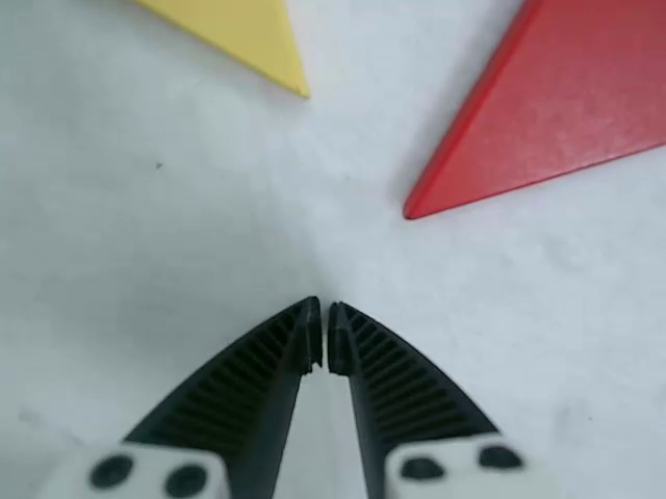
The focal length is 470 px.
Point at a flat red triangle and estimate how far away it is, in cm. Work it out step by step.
Location: (541, 115)
Edges: (510, 25), (555, 176)
Apparent size = sqrt((555 - 510)^2 + (176 - 25)^2) = 158 px
True size: about 3.3 cm
Depth = focal length * true size / apparent size = 470 * 3.3 / 158 = 9.8 cm
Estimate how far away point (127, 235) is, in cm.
11.5
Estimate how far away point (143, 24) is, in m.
0.099
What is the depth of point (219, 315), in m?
0.123
